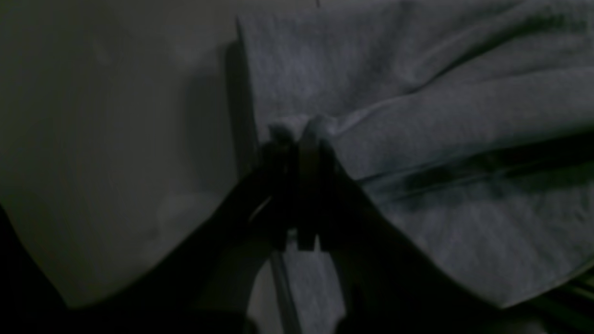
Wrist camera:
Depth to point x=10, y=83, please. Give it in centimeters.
13.0 centimeters
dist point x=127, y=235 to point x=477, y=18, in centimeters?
23.7 centimeters
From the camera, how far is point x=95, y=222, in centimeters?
13.7 centimeters
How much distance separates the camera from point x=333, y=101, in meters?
0.144 meters
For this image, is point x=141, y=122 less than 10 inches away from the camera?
yes
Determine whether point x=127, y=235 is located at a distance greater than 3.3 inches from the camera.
yes
